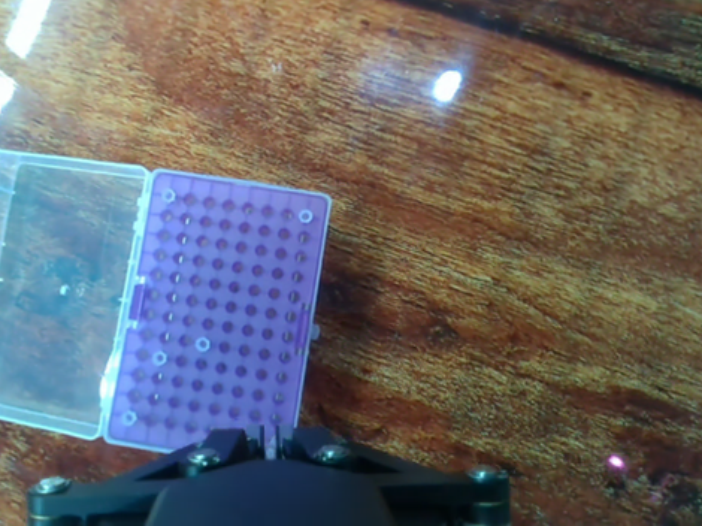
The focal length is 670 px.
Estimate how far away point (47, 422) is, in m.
0.326
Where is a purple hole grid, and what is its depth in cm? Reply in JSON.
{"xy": [235, 232], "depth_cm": 30.0}
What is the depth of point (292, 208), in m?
0.300
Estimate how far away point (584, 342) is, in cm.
33.4
